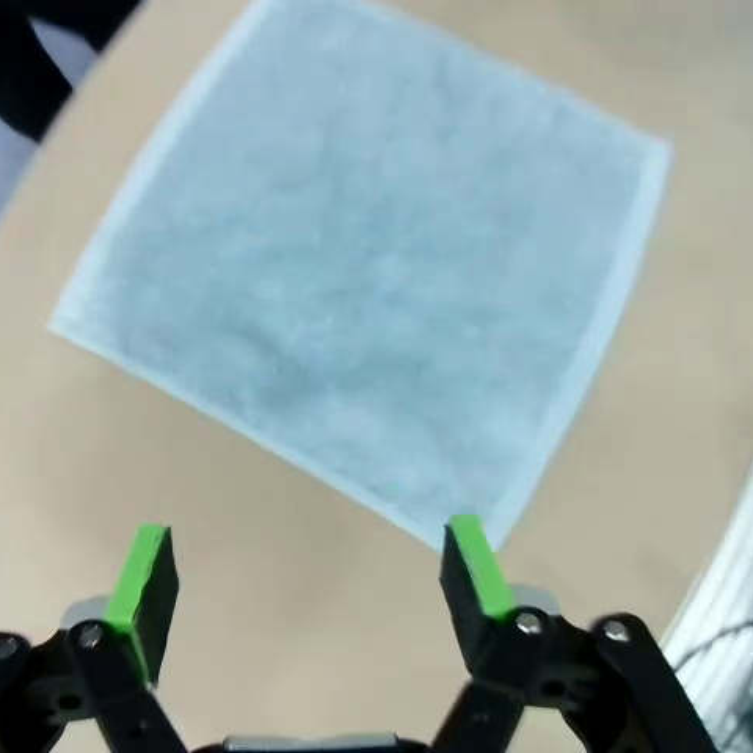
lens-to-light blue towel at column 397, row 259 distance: 36.5 cm
